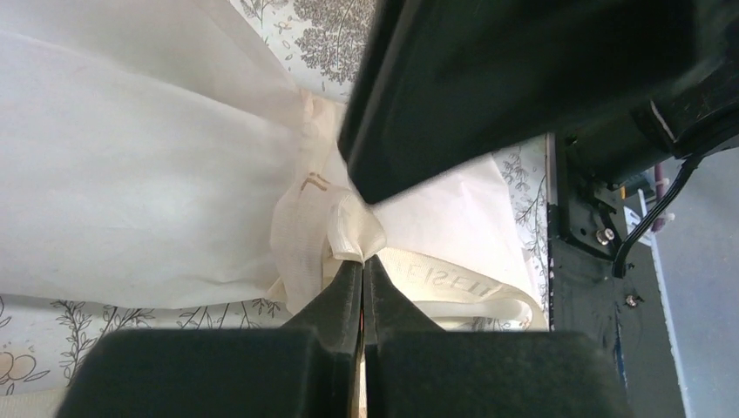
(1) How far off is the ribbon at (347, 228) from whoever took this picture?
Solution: 5.0 in
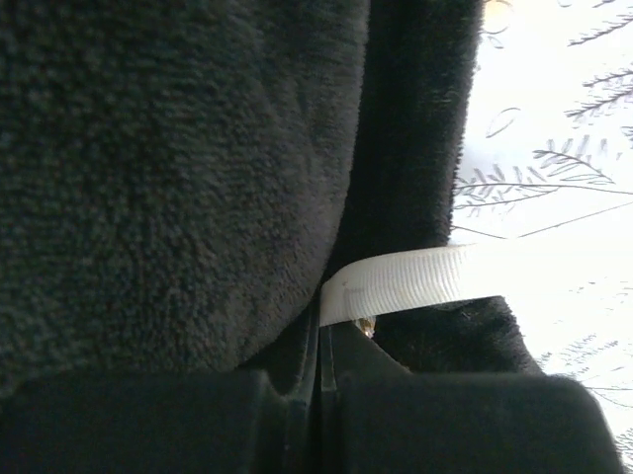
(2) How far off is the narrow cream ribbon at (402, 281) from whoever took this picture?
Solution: 4.9 in
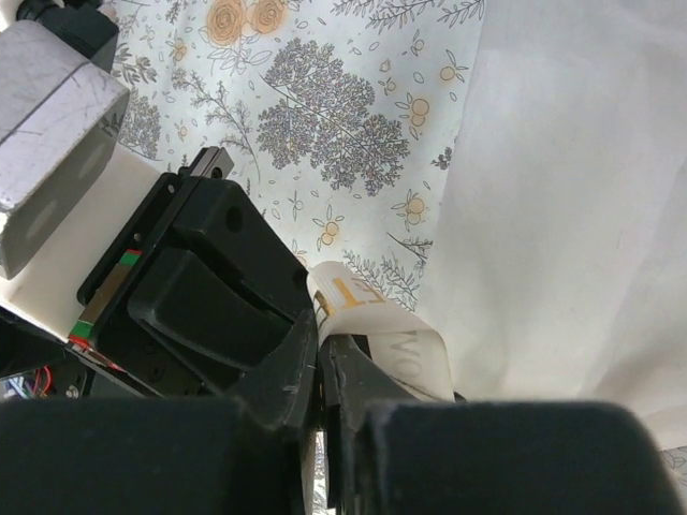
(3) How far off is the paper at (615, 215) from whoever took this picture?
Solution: 7.8 in
